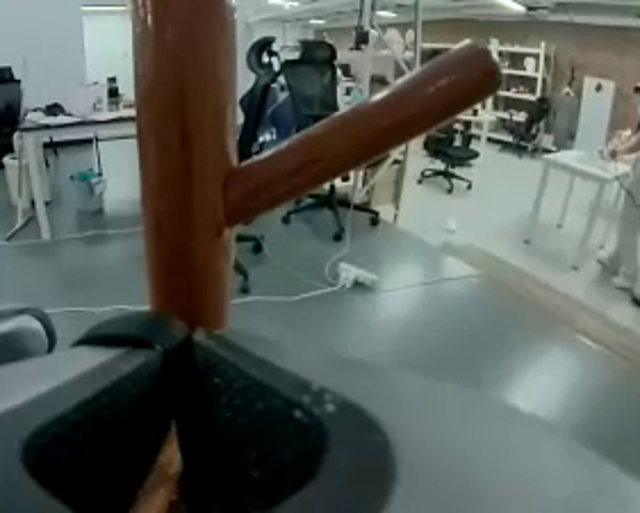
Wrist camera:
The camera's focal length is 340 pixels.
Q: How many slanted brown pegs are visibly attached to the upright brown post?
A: One slanted brown peg is visibly attached to the upright post.
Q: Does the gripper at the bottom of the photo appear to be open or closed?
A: Closed, with its tips together
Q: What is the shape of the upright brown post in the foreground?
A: Cylindrical
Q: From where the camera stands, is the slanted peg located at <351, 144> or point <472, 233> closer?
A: the slanted peg located at <351, 144>
